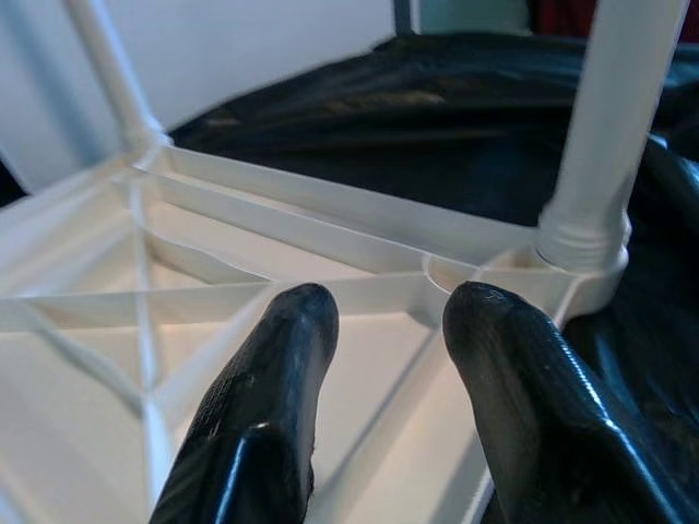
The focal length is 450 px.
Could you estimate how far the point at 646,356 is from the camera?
240 mm

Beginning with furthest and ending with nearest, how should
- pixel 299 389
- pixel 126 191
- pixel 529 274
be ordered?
pixel 126 191 > pixel 529 274 > pixel 299 389

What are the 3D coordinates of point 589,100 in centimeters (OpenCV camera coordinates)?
(11.6, -8.0, 21.7)

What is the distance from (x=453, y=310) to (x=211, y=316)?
22.3 centimetres

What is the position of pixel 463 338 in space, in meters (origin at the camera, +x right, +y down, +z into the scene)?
(0.023, 0.016, 0.093)

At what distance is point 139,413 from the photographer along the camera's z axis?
9.28 inches

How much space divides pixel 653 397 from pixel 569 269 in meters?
0.079

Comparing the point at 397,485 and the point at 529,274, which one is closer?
the point at 397,485

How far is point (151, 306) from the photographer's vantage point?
294mm

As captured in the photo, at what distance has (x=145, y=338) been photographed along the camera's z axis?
27.1 centimetres

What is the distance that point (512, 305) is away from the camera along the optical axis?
0.080 m

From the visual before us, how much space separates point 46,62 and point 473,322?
62.7cm

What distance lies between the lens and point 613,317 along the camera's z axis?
262mm

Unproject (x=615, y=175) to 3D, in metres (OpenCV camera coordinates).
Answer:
(0.137, -0.046, 0.231)

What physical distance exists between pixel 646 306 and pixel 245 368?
10.86 inches

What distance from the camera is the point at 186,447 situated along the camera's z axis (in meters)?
0.061

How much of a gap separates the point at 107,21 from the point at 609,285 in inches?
19.13

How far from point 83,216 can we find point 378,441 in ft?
1.171

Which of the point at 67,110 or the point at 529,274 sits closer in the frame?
the point at 529,274

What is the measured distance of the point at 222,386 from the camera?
6.6 centimetres

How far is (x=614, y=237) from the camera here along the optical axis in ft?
0.822

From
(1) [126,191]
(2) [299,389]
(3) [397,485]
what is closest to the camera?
(2) [299,389]

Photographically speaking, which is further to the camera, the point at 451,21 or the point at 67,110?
the point at 451,21
